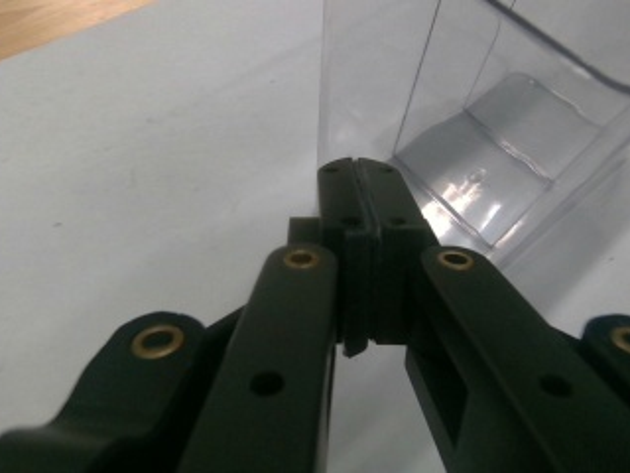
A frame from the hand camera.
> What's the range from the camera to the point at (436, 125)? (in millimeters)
Roughly 184 millimeters
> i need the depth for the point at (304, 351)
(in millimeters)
Roughly 60 millimeters
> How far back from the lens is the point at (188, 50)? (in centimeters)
Roughly 20 centimeters
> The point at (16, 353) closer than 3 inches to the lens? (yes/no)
No
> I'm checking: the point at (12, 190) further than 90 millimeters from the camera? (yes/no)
Yes
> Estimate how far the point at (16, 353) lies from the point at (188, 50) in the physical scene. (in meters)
Roughly 0.14 meters
